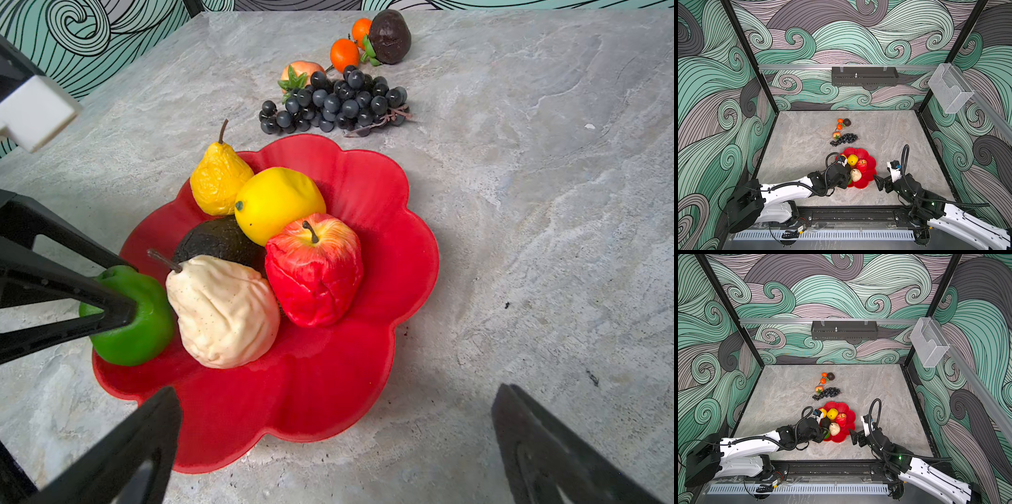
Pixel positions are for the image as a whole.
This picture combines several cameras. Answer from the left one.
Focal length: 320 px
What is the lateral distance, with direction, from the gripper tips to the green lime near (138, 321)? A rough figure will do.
left 5 inches
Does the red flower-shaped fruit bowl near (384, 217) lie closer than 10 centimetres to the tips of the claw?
no
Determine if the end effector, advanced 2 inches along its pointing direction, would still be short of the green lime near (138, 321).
yes
